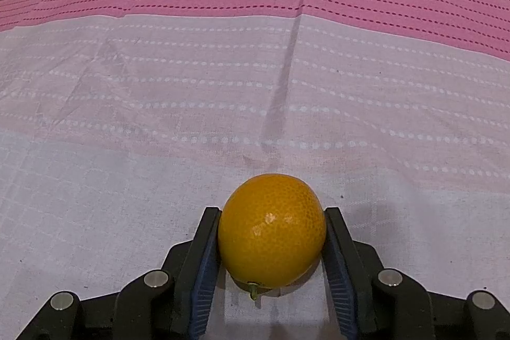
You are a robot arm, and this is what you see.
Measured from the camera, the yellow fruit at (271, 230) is 92 mm away.
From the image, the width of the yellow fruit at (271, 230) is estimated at 34 mm.
